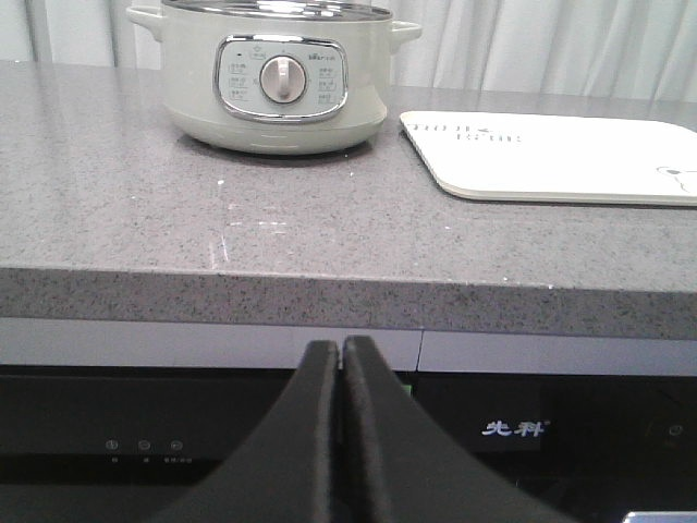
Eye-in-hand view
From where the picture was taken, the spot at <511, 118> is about 70.9 centimeters away.
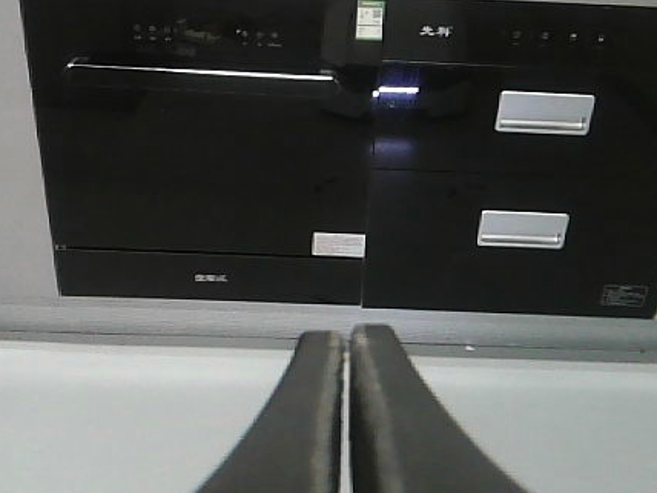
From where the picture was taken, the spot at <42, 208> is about 141.6 centimeters away.
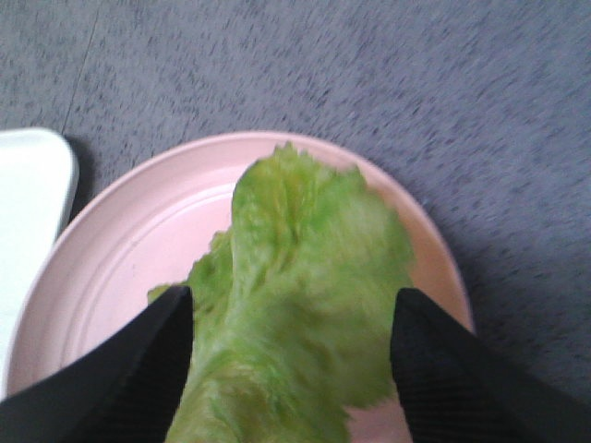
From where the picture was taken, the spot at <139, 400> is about 8.1 centimeters away.
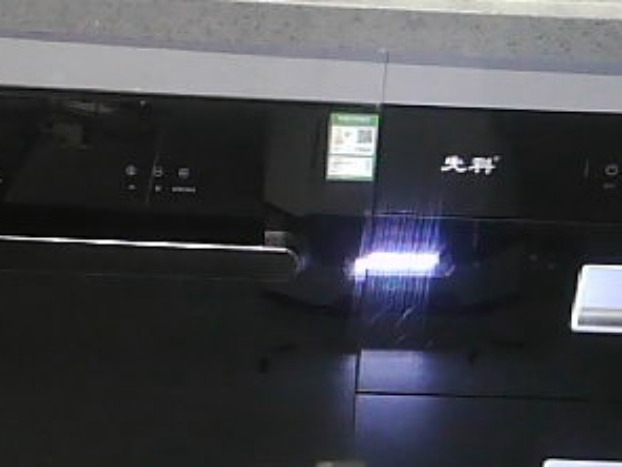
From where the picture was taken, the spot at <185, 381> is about 106.6 centimeters away.
